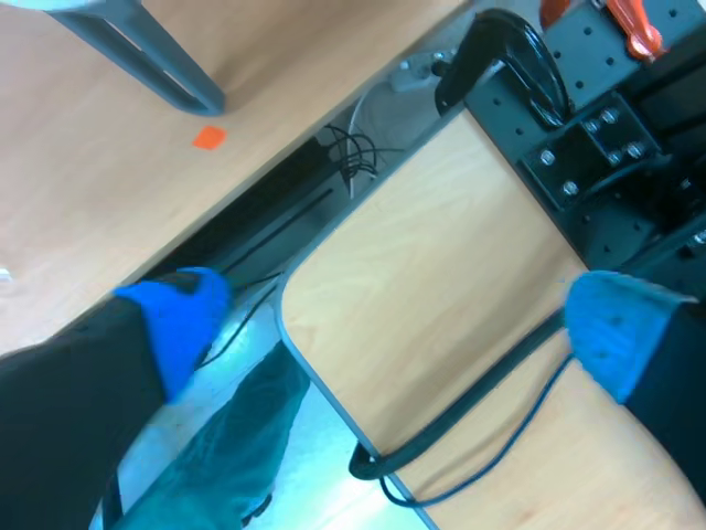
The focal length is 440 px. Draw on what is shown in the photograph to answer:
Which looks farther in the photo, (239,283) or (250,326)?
(250,326)

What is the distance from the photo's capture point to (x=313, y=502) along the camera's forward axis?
45.21 inches

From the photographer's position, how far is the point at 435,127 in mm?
366

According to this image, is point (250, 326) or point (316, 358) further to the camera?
point (250, 326)

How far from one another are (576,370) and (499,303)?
0.291 ft

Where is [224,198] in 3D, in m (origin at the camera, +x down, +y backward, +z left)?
(-0.068, -0.389, 0.119)

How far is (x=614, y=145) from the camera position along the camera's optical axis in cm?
32.1

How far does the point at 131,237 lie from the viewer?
389 millimetres

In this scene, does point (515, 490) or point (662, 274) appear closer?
point (662, 274)

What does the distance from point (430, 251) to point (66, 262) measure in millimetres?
328

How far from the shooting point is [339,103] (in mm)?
377

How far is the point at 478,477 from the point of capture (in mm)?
379

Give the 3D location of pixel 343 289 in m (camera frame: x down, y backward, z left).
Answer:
(0.014, -0.376, 0.011)

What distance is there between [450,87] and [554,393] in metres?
0.320

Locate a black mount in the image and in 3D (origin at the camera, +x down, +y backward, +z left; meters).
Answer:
(595, 144), at (-0.102, -0.336, -0.186)

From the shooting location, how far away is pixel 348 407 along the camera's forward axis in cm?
38.6

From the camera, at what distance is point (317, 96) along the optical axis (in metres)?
0.376

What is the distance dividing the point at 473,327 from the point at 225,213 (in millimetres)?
329
